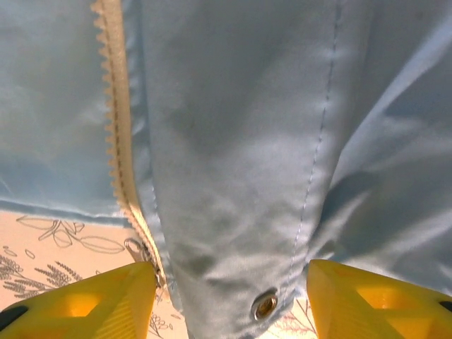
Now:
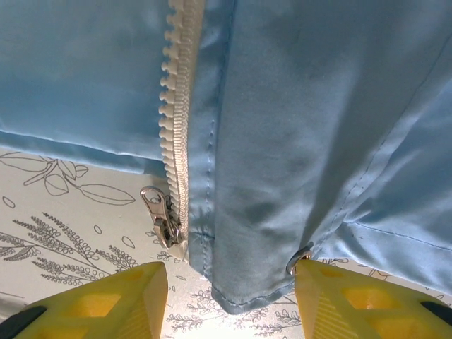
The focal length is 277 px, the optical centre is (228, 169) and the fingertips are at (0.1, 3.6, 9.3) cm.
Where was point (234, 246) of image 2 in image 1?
[189, 294]
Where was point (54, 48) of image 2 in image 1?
[41, 138]
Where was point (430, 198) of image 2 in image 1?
[385, 239]
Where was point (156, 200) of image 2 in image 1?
[136, 250]
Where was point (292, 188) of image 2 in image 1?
[221, 244]
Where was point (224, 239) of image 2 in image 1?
[182, 287]
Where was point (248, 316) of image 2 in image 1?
out of view
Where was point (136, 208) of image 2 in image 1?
[125, 256]
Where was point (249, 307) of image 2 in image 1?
out of view
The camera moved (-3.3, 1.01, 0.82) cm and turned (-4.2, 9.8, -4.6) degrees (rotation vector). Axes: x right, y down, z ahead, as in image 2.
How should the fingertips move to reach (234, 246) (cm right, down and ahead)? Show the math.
In image 1: (189, 294)
Lens distortion: small
With the camera's turn undone = (189, 294) rotated by (4.2, -9.8, 4.6) degrees = (132, 270)
Shift in x = 132 − 234 = -102 px
Pixels from centre = 132 − 228 = -96 px
Depth = (focal length × move right − pixels from centre × move ahead) ÷ shift = (277 × (-3.3) − (-96) × 0.82) ÷ (-102) = (-914.1 − (-78.72)) ÷ (-102) = -835.38 ÷ (-102) = 8.2 cm
Right of the camera = (x − centre x) × depth ÷ focal length = (234 − 228) × 8.2 ÷ 277 = 0.2 cm
Down from the camera = (y − centre y) × depth ÷ focal length = (246 − 169) × 8.2 ÷ 277 = 2.3 cm
From the fingertips = (right, down, depth) − fingertips = (0.2, 2.3, 8.2) − (0.1, 3.6, 9.3) = (0.1, -1.3, -1.1) cm
Between the fingers? maybe
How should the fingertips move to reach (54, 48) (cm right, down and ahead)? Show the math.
In image 1: (41, 138)
Lens distortion: small
With the camera's turn undone = (41, 138) rotated by (4.2, -9.8, 4.6) degrees = (-37, 91)
Shift in x = -37 − 54 = -91 px
Pixels from centre = -37 − 228 = -265 px
Depth = (focal length × move right − pixels from centre × move ahead) ÷ shift = (277 × (-3.3) − (-265) × 0.82) ÷ (-91) = (-914.1 − (-217.3)) ÷ (-91) = -696.8 ÷ (-91) = 7.7 cm
Right of the camera = (x − centre x) × depth ÷ focal length = (54 − 228) × 7.7 ÷ 277 = -4.8 cm
Down from the camera = (y − centre y) × depth ÷ focal length = (48 − 169) × 7.7 ÷ 277 = -3.4 cm
From the fingertips = (right, down, depth) − fingertips = (-4.8, -3.4, 7.7) − (0.1, 3.6, 9.3) = (-4.9, -7.0, -1.6) cm
Between the fingers? no
